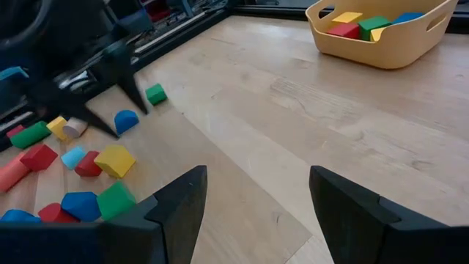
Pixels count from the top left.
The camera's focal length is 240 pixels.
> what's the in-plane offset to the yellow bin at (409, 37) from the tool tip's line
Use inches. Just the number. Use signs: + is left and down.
[-6.5, -2.4]
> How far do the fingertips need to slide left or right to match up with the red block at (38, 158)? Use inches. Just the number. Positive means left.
12.7
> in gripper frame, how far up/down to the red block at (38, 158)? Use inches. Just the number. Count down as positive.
4.5
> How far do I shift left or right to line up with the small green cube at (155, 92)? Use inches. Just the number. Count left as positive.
5.8
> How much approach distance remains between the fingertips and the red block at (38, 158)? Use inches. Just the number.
9.5
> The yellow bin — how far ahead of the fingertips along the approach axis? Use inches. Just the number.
6.5
